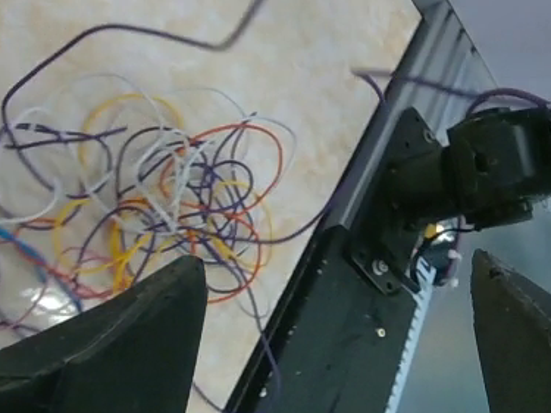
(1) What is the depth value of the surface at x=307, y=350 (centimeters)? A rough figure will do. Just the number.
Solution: 41
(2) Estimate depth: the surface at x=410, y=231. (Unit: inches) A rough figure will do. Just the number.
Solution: 20
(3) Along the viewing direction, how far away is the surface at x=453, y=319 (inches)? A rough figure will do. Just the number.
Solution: 22
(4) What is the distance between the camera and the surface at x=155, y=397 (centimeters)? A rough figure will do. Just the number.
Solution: 11
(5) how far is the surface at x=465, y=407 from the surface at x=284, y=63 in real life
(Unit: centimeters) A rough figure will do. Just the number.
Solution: 36
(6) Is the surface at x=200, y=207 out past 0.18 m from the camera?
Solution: Yes.
